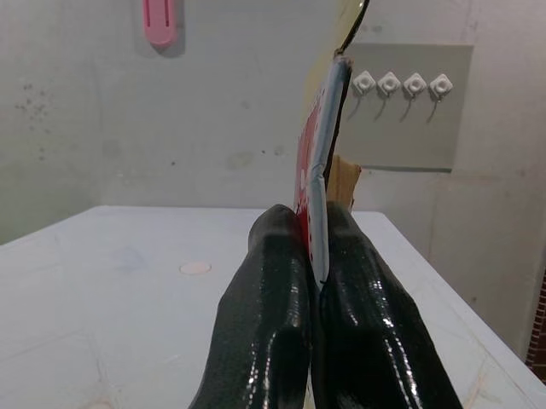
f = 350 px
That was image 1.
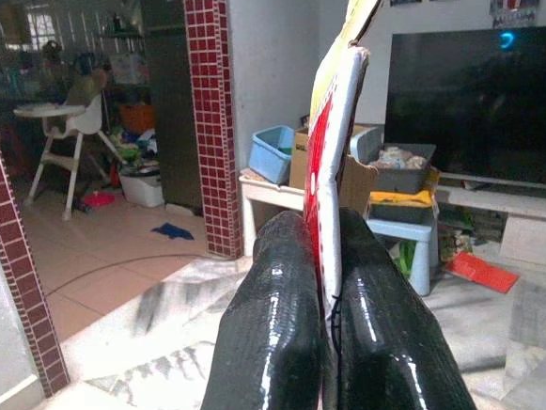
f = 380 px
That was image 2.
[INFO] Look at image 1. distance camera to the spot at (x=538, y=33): 0.788 meters.
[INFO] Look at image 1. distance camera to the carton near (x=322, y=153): 0.068 meters.
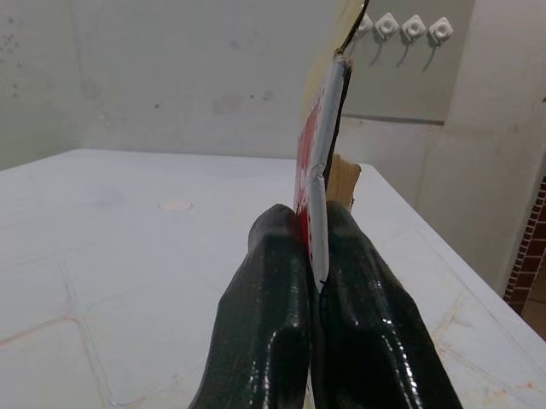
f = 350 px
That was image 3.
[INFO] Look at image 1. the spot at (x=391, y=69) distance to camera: 0.802 meters.
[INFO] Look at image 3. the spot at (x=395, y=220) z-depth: 0.514 meters.
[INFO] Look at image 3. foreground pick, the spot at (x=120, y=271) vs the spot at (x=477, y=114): The spot at (x=120, y=271).
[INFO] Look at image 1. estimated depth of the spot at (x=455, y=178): 0.865 meters.
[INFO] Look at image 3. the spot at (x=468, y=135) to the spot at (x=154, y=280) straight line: 0.838 meters.
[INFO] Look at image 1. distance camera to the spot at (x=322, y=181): 0.068 meters.
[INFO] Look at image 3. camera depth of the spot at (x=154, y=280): 0.323 meters.
